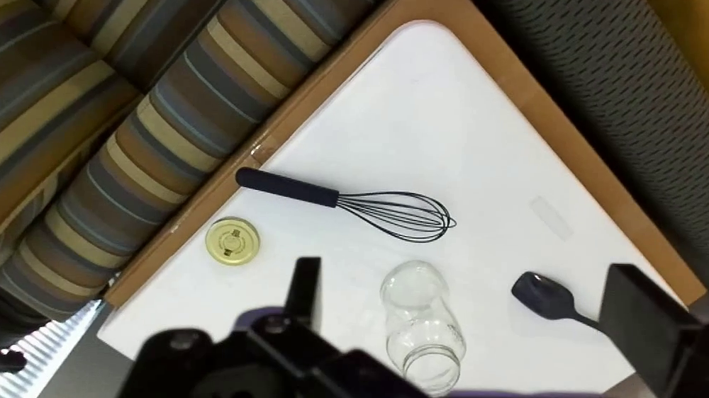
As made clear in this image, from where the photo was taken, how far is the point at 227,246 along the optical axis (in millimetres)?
667

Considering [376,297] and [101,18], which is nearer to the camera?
[376,297]

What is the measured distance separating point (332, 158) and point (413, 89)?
125 millimetres

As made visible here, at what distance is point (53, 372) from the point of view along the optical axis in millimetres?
1184

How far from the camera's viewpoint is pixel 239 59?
24.41 inches

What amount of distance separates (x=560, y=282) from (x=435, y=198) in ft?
0.721

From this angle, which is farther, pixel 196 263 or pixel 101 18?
pixel 101 18

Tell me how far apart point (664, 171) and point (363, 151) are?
414 millimetres

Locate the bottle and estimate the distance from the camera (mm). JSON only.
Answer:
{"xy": [422, 326], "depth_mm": 556}

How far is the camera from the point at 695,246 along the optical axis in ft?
2.441

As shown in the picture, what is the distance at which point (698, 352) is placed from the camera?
0.325 feet

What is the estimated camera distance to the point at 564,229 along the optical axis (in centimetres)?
66.4

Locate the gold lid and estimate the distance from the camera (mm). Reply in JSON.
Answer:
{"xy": [232, 240], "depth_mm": 664}

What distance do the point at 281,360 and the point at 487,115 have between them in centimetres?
54.2

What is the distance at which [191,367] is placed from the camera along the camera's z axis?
3.89 inches

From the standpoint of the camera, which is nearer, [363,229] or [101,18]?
[363,229]

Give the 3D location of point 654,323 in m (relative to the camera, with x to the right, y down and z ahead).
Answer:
(0.077, 0.032, 0.130)

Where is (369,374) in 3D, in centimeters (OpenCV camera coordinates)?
(0.3, 3.1, 9.0)

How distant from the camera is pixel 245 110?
654mm

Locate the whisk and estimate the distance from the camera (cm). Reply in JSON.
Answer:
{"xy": [322, 194], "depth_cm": 61.9}
